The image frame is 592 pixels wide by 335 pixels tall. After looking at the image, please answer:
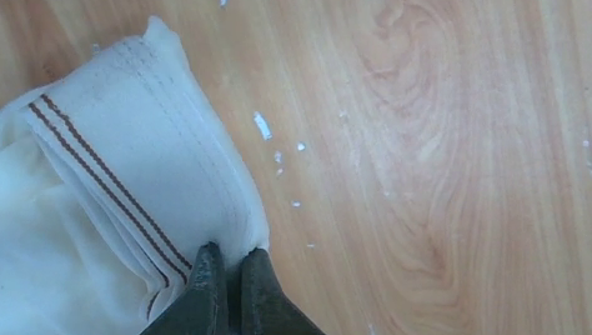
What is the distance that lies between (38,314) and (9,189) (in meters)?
0.042

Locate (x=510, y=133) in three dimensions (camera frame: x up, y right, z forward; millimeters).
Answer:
(10, 65, 173)

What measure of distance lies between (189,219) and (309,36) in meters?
0.063

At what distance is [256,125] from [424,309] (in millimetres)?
83

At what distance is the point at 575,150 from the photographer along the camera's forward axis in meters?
0.176

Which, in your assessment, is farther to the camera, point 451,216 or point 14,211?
point 451,216

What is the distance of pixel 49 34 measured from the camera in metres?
0.153

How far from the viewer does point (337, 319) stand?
0.181 metres

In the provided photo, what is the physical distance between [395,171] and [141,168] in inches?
3.05

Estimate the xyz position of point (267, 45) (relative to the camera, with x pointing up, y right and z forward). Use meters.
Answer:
(0.036, -0.009, 0.160)

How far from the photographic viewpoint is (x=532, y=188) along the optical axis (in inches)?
6.99

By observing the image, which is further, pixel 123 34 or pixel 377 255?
pixel 377 255

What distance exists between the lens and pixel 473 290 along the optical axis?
183mm

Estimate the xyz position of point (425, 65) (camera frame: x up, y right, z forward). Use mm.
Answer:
(30, 38, 166)

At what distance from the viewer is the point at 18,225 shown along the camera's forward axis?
15.7cm

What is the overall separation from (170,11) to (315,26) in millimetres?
42

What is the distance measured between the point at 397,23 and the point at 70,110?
97mm

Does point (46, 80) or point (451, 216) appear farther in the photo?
point (451, 216)

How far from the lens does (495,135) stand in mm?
173

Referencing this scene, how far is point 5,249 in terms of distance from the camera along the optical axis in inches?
6.23

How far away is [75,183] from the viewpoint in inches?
5.90
